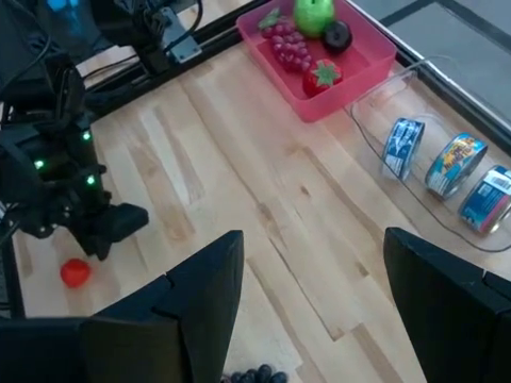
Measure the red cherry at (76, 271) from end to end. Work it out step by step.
Actual span ≈ 4.3 cm
Opposite edges: (76, 257), (76, 287)
Span in the image = 287 - 257 = 30 px
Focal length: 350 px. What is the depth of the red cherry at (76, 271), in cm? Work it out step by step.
Distance = focal length * actual span / span in the image = 350 * 4.3 / 30 = 50.2 cm
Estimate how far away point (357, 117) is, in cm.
57.8
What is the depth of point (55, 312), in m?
0.498
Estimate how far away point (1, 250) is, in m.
0.563
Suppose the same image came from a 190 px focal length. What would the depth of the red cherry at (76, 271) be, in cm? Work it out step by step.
Distance = focal length * actual span / span in the image = 190 * 4.3 / 30 = 27.2 cm
